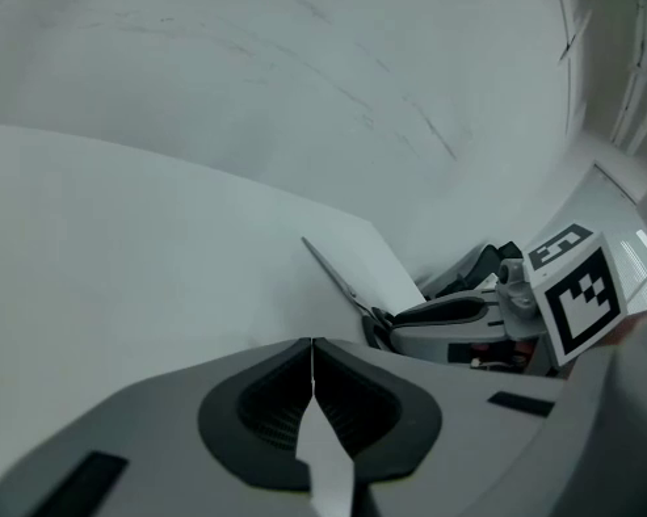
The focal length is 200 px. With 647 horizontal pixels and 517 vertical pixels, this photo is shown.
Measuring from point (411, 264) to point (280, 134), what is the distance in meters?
1.084

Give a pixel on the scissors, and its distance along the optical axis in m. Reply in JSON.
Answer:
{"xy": [340, 276], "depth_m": 0.233}

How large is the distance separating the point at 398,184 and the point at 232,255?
26.00 inches

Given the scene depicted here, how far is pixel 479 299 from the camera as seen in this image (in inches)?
6.48

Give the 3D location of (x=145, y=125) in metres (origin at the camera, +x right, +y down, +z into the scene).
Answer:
(-0.365, -0.268, 0.262)

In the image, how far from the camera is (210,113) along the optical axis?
309 millimetres

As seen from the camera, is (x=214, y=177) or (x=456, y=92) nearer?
(x=214, y=177)

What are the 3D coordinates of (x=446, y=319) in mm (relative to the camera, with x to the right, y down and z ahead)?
(132, 67, 193)

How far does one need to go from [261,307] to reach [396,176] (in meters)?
0.653

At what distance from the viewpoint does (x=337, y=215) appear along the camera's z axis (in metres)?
0.354

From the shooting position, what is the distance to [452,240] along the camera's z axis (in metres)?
1.192

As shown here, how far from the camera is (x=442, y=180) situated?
28.70 inches

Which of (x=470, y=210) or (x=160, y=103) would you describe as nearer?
(x=160, y=103)

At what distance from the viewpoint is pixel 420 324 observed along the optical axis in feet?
0.552

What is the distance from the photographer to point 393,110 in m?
0.443

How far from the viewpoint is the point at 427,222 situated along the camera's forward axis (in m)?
0.913

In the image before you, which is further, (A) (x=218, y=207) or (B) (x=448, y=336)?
(A) (x=218, y=207)

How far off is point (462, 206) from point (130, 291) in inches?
49.25

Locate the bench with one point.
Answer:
(89, 247)
